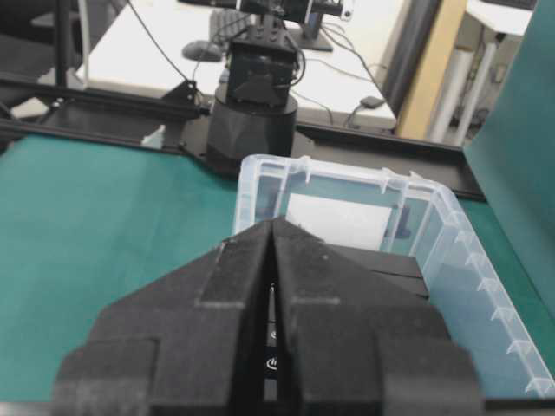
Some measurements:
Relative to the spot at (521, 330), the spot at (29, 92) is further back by 0.57 metres.
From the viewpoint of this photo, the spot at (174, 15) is 1.63 metres away.
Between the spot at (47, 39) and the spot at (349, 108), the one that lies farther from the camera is the spot at (47, 39).
